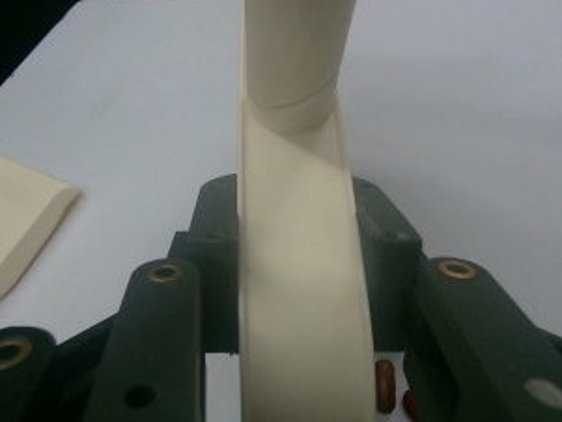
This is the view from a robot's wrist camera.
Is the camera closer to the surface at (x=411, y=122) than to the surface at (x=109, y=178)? yes
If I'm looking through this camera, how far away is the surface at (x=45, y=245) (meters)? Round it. roughly 0.26 m
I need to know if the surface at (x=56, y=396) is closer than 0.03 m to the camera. no
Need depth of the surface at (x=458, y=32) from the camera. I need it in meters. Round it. roughly 0.23 m
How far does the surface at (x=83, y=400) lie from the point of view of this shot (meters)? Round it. roughly 0.06 m
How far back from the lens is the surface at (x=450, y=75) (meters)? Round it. roughly 0.21 m
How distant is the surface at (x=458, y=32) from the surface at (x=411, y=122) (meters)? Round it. roughly 0.07 m
